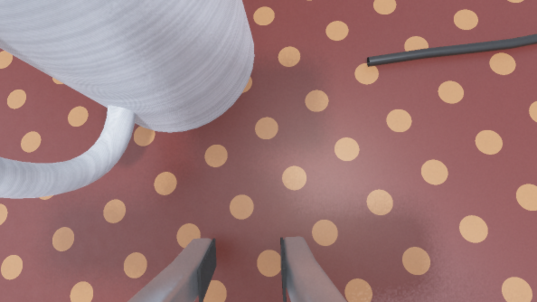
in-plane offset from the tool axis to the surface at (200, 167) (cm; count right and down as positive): -2.4, -3.2
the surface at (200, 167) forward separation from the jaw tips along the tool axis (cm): 2.0
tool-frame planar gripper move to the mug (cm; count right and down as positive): -3.4, -6.7
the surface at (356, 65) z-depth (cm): 13.0
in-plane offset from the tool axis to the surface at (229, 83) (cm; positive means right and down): -0.8, -6.9
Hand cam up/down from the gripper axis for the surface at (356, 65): up
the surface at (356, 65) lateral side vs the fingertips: right
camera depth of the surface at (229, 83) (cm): 11.7
